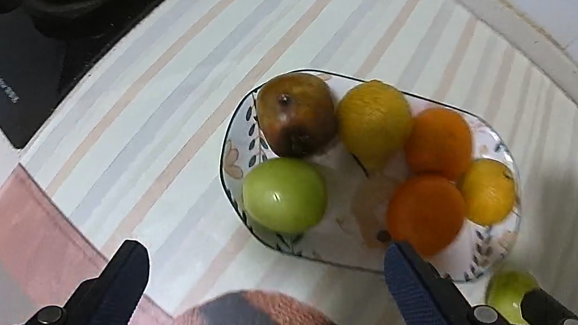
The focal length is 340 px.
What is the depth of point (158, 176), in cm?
28.6
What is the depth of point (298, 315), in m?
0.252
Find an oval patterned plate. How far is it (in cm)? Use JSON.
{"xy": [351, 237], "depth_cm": 26.4}
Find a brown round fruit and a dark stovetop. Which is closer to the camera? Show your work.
Brown round fruit: pixel (295, 105), depth ≈ 23.1 cm
Dark stovetop: pixel (24, 62), depth ≈ 32.1 cm
Compare the depths: 23.1 < 32.1
Answer: brown round fruit
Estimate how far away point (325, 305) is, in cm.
25.4
